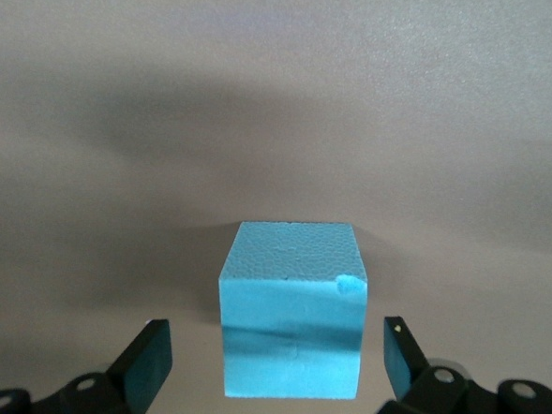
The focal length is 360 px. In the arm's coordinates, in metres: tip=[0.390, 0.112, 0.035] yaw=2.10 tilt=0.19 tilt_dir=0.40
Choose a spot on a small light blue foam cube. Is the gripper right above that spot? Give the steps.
Small light blue foam cube: pixel (292, 310)
Spot straight below the gripper: (278, 322)
Error right in the image: about 0.008 m
Error up in the image: about 0.018 m
Image right, in the arm's axes = (cos(yaw), sin(yaw)) = (cos(2.10), sin(2.10)) = (-0.505, 0.863)
Image up, in the arm's axes = (-sin(yaw), cos(yaw)) = (-0.863, -0.505)
Move = error right * image right + error up * image up = 0.008 * (-0.505, 0.863) + 0.018 * (-0.863, -0.505) = (-0.020, -0.002) m
New position = tip + move = (0.390, 0.112) + (-0.020, -0.002) = (0.370, 0.110) m
Length of the move = sqrt((-0.020)^2 + (-0.002)^2) = 0.02010 m
Lined up (within 0.02 m)? 0.02010 >= 0.02, so no
